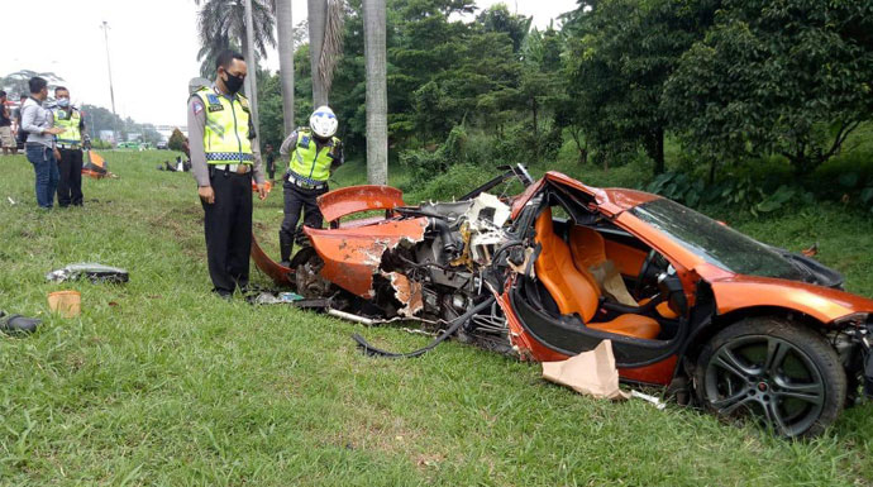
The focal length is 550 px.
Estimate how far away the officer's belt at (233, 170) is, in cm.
455.1
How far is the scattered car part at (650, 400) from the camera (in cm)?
295.4
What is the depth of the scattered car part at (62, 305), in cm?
359.0
